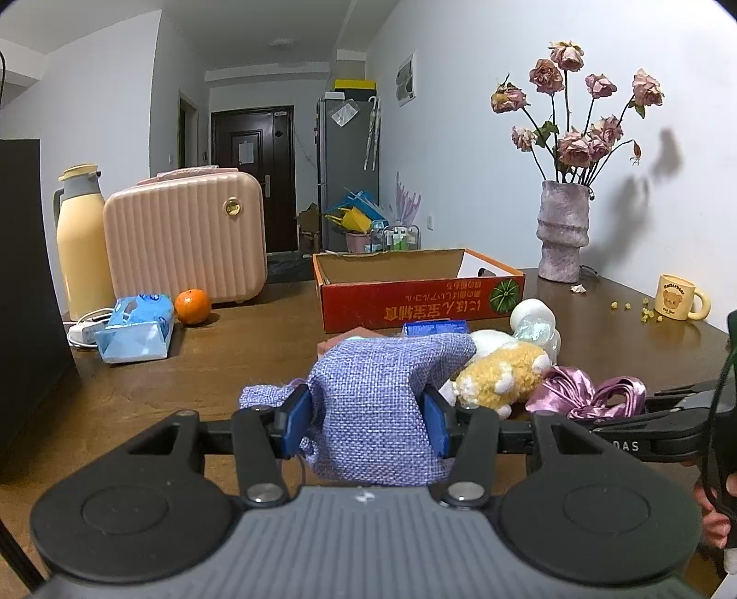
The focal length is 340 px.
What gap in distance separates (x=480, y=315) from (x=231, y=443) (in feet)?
1.597

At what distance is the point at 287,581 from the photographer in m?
0.037

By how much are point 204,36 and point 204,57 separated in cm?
66.1

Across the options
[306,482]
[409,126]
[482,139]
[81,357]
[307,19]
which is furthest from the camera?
[307,19]

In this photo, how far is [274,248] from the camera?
15.937 feet

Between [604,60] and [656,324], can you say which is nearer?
[656,324]

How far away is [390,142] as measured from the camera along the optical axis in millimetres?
2657

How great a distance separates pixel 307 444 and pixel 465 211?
168.1 cm

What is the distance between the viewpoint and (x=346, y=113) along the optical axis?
2.814 metres

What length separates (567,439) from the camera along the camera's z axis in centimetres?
8.2

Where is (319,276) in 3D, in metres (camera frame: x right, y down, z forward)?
(-0.070, -0.046, 0.502)

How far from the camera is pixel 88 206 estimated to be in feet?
1.579

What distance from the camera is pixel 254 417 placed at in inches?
3.69

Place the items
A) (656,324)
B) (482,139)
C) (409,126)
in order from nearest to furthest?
(656,324)
(482,139)
(409,126)

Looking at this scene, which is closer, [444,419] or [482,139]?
[444,419]

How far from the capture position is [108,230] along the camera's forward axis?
476 mm

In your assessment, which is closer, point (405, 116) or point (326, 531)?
point (326, 531)

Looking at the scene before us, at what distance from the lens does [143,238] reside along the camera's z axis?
50.5cm

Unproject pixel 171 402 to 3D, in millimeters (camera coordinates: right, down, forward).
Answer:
(-211, 102, 319)

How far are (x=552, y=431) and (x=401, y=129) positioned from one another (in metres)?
2.671

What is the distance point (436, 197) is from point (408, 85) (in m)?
0.912

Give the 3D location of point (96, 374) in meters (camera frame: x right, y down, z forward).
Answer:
(-0.366, 0.090, 0.354)

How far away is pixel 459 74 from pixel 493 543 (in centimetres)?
190.6
